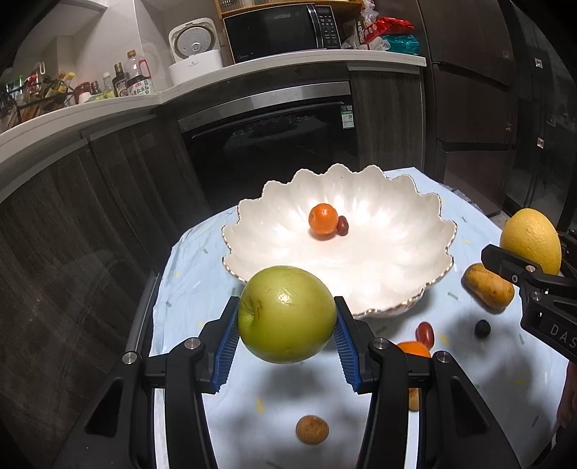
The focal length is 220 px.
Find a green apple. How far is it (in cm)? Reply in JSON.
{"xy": [286, 313], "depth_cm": 8.5}
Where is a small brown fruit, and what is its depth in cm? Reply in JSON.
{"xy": [311, 429], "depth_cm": 12.5}
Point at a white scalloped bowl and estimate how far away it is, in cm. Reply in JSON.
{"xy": [425, 285], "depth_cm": 16.5}
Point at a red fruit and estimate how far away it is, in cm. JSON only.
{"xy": [425, 333], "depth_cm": 17.2}
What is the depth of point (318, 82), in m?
0.572
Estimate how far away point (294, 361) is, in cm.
8.9
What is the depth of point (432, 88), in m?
0.545
